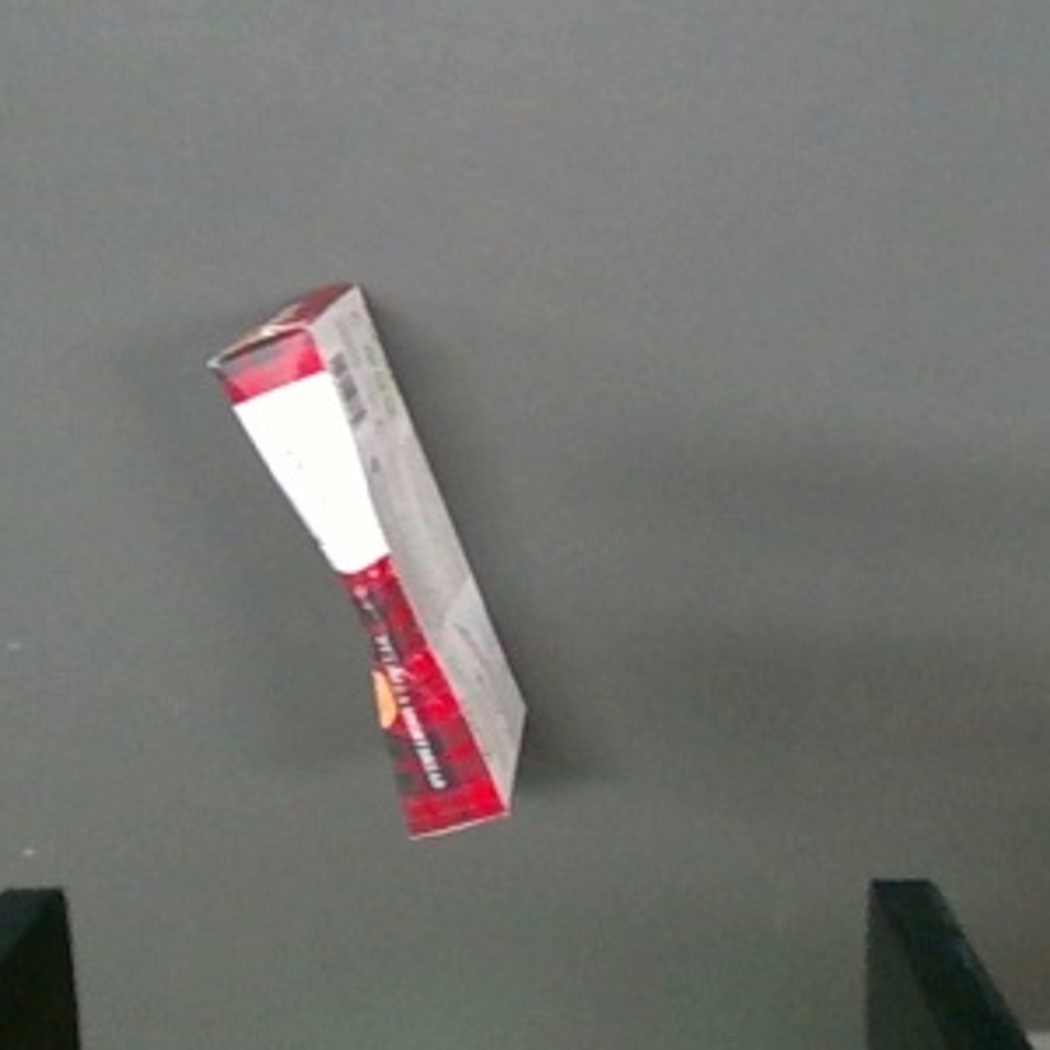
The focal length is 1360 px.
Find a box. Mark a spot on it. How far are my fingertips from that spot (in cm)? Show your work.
Where the fingertips would meet: at (459, 897), depth ≈ 16.3 cm
Box: at (313, 390), depth ≈ 50.5 cm
Forward = object depth − fingertip depth = 50.5 − 16.3 = 34.2 cm
Right of the fingertips ≈ -8.0 cm
Down from the fingertips ≈ -7.9 cm
Straight-line distance = √(forward² + right² + down²) = √(34.2² + (-8.0)² + (-7.9)²) = 36.0 cm
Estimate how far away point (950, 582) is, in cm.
60.9
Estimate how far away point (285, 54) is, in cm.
56.6
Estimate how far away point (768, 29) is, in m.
0.550
